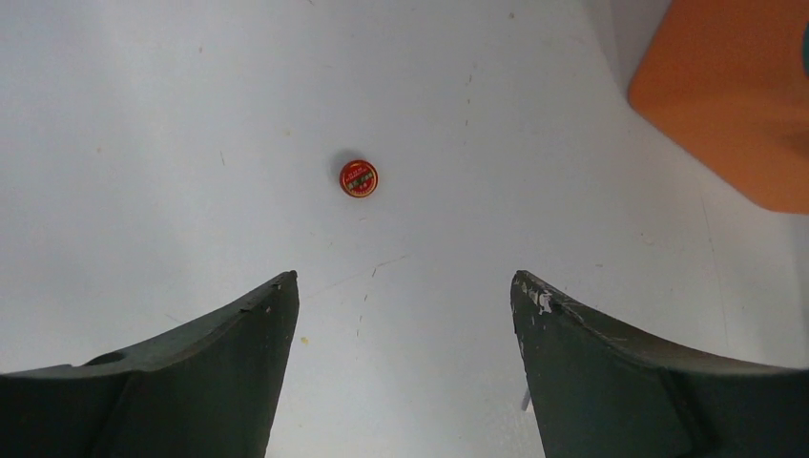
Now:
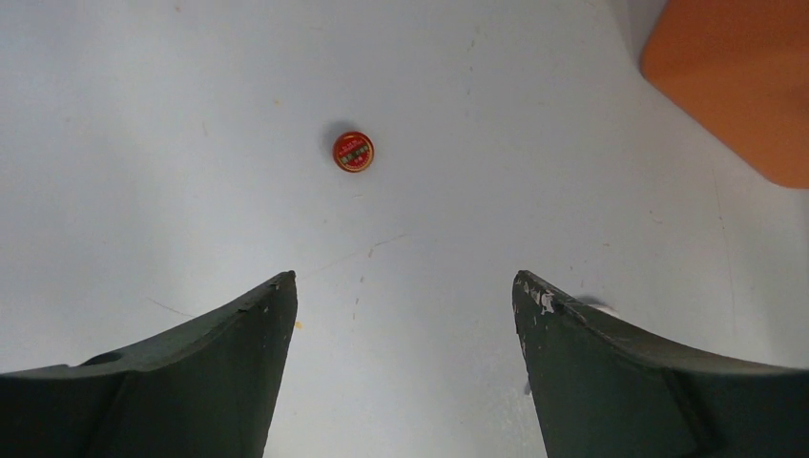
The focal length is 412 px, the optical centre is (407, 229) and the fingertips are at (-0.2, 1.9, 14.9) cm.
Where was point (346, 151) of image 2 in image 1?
[352, 178]
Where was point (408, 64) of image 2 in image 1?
[411, 97]
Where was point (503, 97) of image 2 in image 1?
[499, 128]
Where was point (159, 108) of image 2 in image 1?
[178, 135]
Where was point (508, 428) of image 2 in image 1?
[506, 444]
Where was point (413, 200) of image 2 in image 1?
[414, 224]
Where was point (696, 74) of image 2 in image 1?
[681, 107]
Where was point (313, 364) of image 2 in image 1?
[318, 378]
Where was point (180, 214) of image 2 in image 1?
[193, 233]
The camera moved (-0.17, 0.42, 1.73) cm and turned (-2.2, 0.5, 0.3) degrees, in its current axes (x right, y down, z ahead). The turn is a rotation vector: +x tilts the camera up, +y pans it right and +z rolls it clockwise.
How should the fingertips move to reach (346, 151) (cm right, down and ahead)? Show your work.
Same point in image 1: (352, 178)
Lens distortion: small
With the camera's turn undone = (352, 178) rotated by (2.2, -0.5, -0.3) degrees = (348, 162)
Disparity in y = 162 - 151 = 11 px
Pixels from centre = 162 - 229 = -67 px
Depth = (focal length × move down - pixels from centre × move ahead) / disparity = (412 × 0.42 - (-67) × 1.73) / 11 = (173.04 - (-115.91)) / 11 = 288.95 / 11 = 26.3 cm
Right of the camera = (x - centre x) × depth / focal length = (346 - 407) × 26.3 / 412 = -3.9 cm
Down from the camera = (y - centre y) × depth / focal length = (151 - 229) × 26.3 / 412 = -5.0 cm
Offset = (right, down, depth) - fingertips = (-3.9, -5.0, 26.3) - (-0.2, 1.9, 14.9) = (-3.7, -6.9, 11.4) cm
Would the fingertips close on that exact spot? no
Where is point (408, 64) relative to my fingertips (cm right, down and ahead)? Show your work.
Same point in image 1: (411, 97)
Lens distortion: small, but the point shifts too little to triangulate reliably
Estimated depth ≈ 26.8 cm
Right of the camera = (x - centre x) × depth / focal length = (408 - 407) × 26.8 / 412 = 0.1 cm
Down from the camera = (y - centre y) × depth / focal length = (64 - 229) × 26.8 / 412 = -10.7 cm
Offset = (right, down, depth) - fingertips = (0.1, -10.7, 26.8) - (-0.2, 1.9, 14.9) = (0.3, -12.6, 11.9) cm
Would the fingertips close on that exact spot? no
